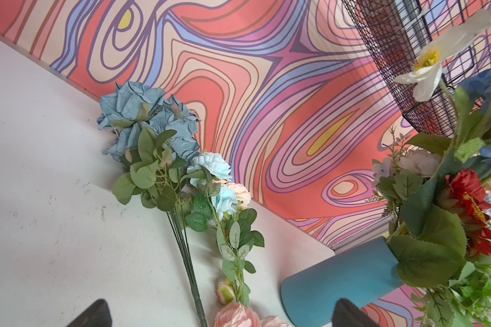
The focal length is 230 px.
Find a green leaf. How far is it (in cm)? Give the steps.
Location: (430, 262)
Endpoints: (416, 286), (429, 242)
Size in the image = sqrt((429 - 416)**2 + (286 - 242)**2) = 46 px
Real size ~ 6.4 cm
Distance = focal length * real size / size in the image = 230 * 6.4 / 46 = 32.0 cm
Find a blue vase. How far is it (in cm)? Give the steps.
Location: (357, 275)
Endpoints: (285, 310), (395, 259)
Size in the image = sqrt((395 - 285)**2 + (310 - 259)**2) = 121 px
Real size ~ 20.7 cm
Distance = focal length * real size / size in the image = 230 * 20.7 / 121 = 39.3 cm
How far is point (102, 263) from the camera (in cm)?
26.6
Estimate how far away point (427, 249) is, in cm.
30.8
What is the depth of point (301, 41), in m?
0.433
